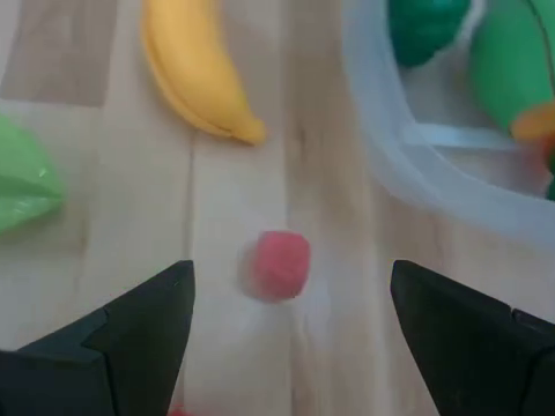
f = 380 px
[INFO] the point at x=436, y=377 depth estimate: 0.087 metres
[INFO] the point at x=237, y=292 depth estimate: 0.163 metres
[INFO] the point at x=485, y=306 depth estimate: 0.077 metres
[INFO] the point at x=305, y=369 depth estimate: 0.159 metres
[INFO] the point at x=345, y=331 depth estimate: 0.168 metres
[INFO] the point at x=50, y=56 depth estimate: 0.177 metres
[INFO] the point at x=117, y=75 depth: 0.182 metres
